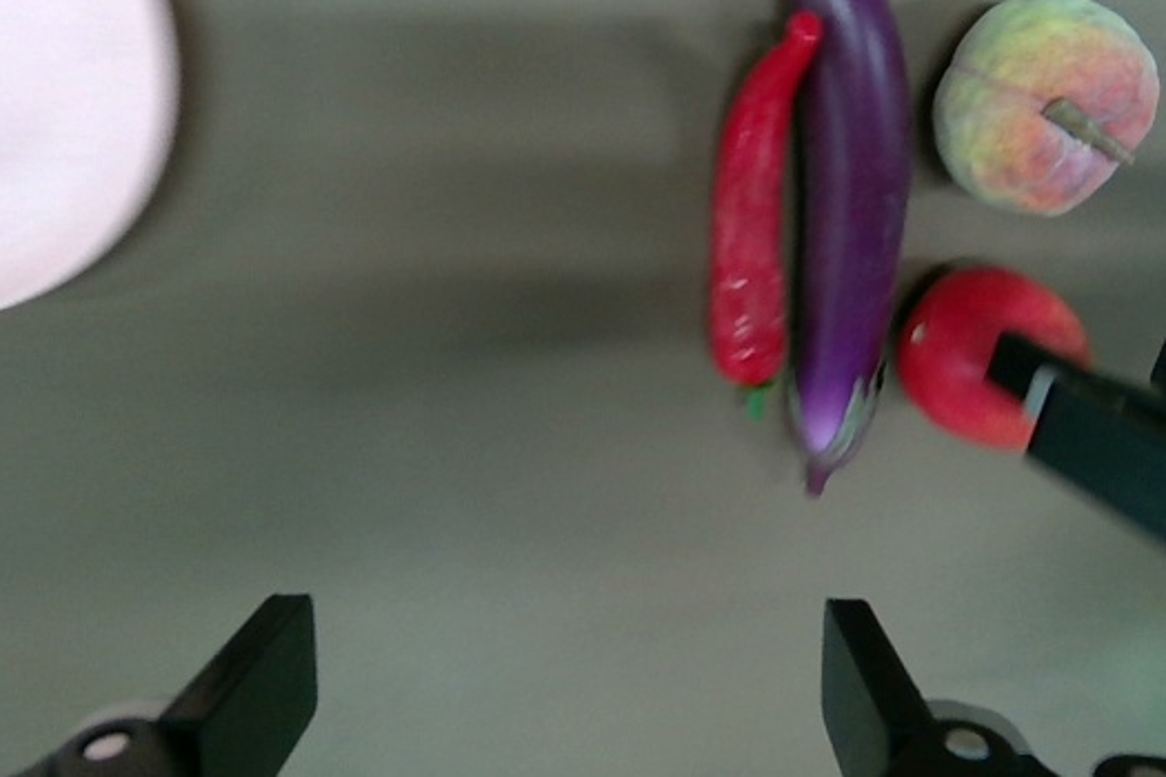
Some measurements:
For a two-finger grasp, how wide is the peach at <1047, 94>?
7.1 cm

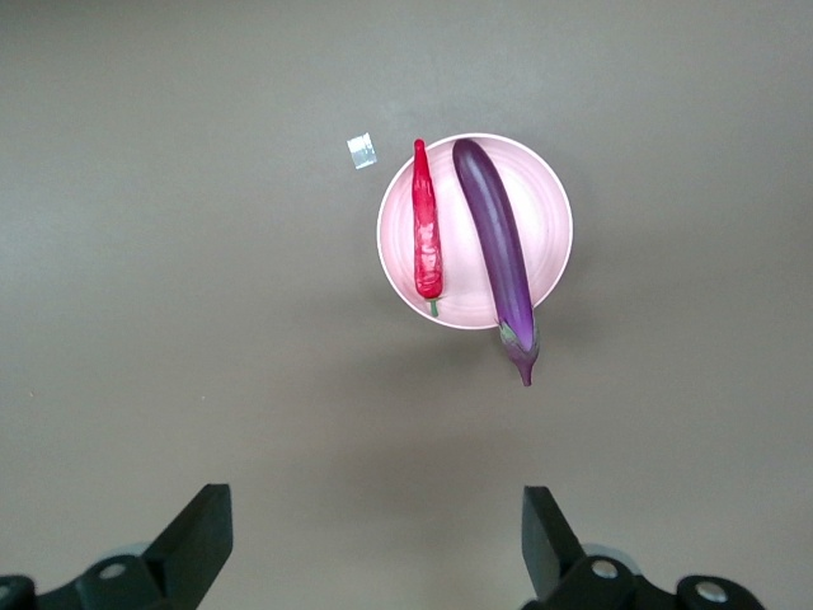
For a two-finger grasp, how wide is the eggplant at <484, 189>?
3.6 cm

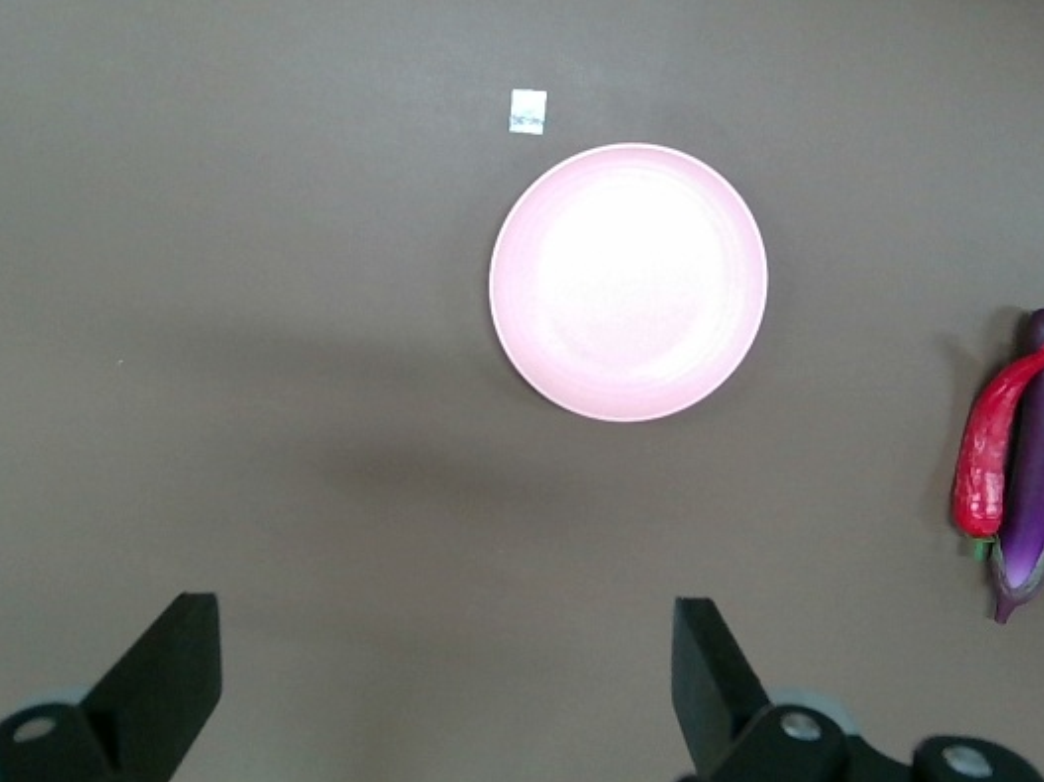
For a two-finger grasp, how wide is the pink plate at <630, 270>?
19.8 cm

